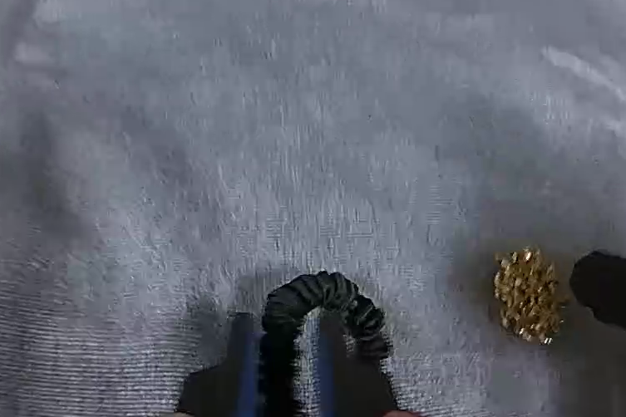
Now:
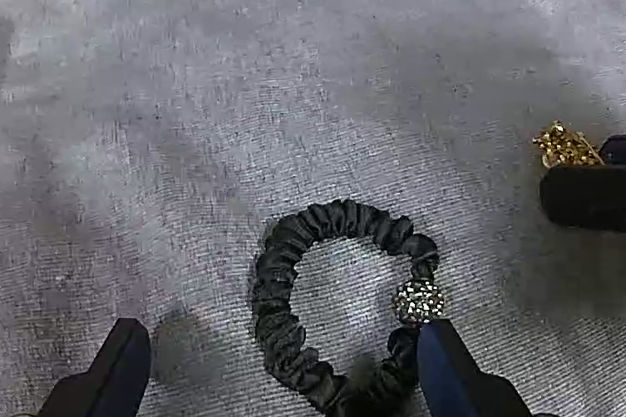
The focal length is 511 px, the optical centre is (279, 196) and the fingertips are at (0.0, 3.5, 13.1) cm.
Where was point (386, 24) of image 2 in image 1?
[400, 104]
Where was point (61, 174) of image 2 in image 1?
[58, 158]
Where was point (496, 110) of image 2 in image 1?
[475, 220]
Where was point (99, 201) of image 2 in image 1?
[89, 197]
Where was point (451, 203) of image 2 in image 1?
[409, 297]
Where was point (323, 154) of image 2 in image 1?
[308, 218]
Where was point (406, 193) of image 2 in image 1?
[373, 277]
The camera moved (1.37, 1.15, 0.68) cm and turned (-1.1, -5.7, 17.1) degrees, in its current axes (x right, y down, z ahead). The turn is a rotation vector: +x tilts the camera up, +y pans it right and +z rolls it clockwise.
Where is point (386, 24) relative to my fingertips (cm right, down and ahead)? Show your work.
Same point in image 1: (400, 104)
Lens distortion: too large to triangulate
Depth by eye ≈ 19.9 cm
Right of the camera ≈ 4.4 cm
Down from the camera ≈ -7.1 cm
Offset = (right, down, depth) - fingertips = (4.4, -7.1, 19.9) - (0.0, 3.5, 13.1) = (4.4, -10.6, 6.8) cm
Between the fingers? no
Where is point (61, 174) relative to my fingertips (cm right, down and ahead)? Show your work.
Same point in image 1: (58, 158)
Lens distortion: significant, but it mostly cancels in the depth
Corrected for the turn = (58, 158) rotated by (1.1, 5.7, -17.1) degrees = (113, 207)
Parallax in x = 113 - 61 = 52 px
Pixels from centre = 113 - 279 = -166 px
Depth = (focal length * move right - pixels from centre * move ahead) / parallax = (511 * 1.37 - (-166) * 0.68) / 52 = (700.07 - (-112.88)) / 52 = 812.95 / 52 = 15.6 cm
Right of the camera ≈ -7.1 cm
Down from the camera ≈ -0.7 cm
Offset = (right, down, depth) - fingertips = (-7.1, -0.7, 15.6) - (0.0, 3.5, 13.1) = (-7.1, -4.2, 2.5) cm
Between the fingers? no
